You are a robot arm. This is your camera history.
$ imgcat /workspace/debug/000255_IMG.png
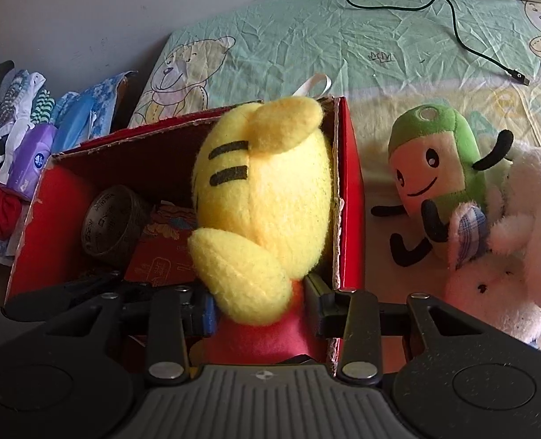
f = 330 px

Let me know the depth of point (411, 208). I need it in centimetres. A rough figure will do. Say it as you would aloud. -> Twenty-three centimetres
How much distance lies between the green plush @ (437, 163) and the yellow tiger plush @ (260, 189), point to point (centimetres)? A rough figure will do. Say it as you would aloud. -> Sixteen centimetres
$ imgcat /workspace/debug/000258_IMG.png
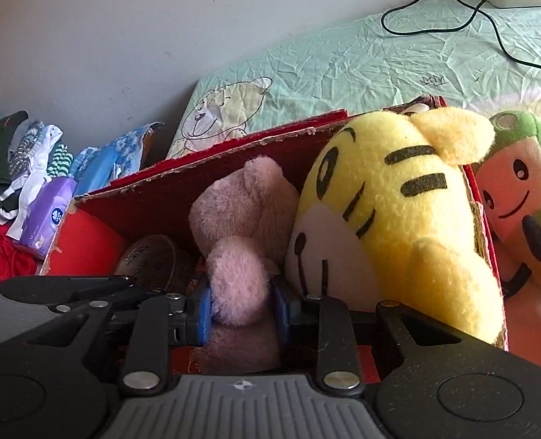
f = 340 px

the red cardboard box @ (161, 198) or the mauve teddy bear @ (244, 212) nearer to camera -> The mauve teddy bear
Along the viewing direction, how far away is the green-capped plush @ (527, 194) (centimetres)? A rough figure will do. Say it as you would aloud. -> Seventeen centimetres
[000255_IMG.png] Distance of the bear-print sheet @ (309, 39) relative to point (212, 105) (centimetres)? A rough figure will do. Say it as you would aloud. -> Seventeen centimetres
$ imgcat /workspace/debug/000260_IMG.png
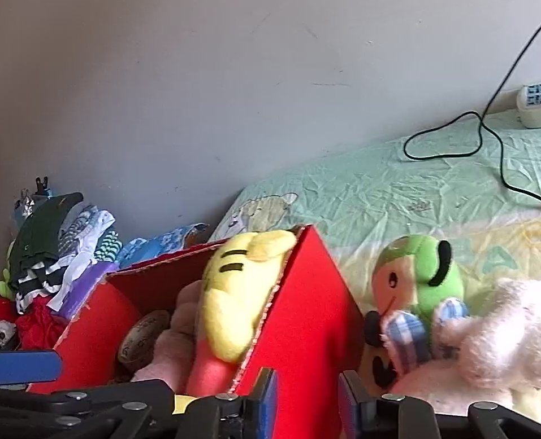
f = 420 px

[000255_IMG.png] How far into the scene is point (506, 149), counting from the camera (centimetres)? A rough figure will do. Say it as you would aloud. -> Seventeen centimetres
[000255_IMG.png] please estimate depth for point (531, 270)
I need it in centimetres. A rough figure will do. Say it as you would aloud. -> Fourteen centimetres
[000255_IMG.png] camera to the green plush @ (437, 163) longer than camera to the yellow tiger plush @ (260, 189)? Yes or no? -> Yes
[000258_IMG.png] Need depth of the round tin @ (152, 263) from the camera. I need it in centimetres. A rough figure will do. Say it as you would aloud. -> Thirty-one centimetres
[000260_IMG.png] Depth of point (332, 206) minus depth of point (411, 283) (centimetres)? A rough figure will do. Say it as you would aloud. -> Thirty-one centimetres
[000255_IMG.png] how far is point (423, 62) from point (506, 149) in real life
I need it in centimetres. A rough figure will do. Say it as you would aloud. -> Twenty-one centimetres
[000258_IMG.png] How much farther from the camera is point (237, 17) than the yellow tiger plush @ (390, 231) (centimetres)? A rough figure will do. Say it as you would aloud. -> Forty centimetres
